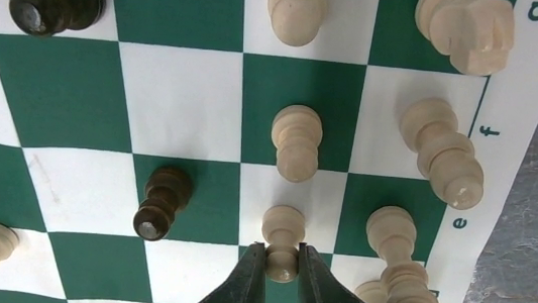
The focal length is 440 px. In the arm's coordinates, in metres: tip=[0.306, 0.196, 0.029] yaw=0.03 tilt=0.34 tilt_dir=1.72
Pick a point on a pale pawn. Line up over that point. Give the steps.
Pale pawn: at (283, 229)
Where the gripper would land: (281, 255)
Offset right in the picture: about 0.000 m
Offset up in the picture: about 0.006 m
Picture right, in the arm's axes = (cos(yaw), sin(yaw)) = (cos(0.03), sin(0.03)) = (1.000, 0.030)
Picture up, in the arm's axes = (-sin(yaw), cos(yaw)) = (-0.030, 1.000)
Move = offset right * picture right + offset up * picture up = 0.000 * (1.000, 0.030) + 0.006 * (-0.030, 1.000) = (0.000, 0.006) m
Target = tip + move = (0.306, 0.196) + (0.000, 0.006) = (0.306, 0.202) m
Distance to move = sqrt(0.000^2 + 0.006^2) = 0.006 m
Lined up before moving (within 0.02 m)? 0.006 < 0.02, so yes
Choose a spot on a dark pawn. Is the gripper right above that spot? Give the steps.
Dark pawn: at (163, 199)
Where the gripper would land: (281, 255)
Offset right in the picture: about -0.037 m
Offset up in the picture: about 0.023 m
Picture right, in the arm's axes = (cos(yaw), sin(yaw)) = (cos(0.03), sin(0.03)) = (1.000, 0.030)
Picture up, in the arm's axes = (-sin(yaw), cos(yaw)) = (-0.030, 1.000)
Move = offset right * picture right + offset up * picture up = -0.037 * (1.000, 0.030) + 0.023 * (-0.030, 1.000) = (-0.038, 0.022) m
Target = tip + move = (0.306, 0.196) + (-0.038, 0.022) = (0.268, 0.218) m
Distance to move = sqrt((-0.038)^2 + 0.022^2) = 0.044 m
Lined up (within 0.02 m)? 0.044 >= 0.02, so no
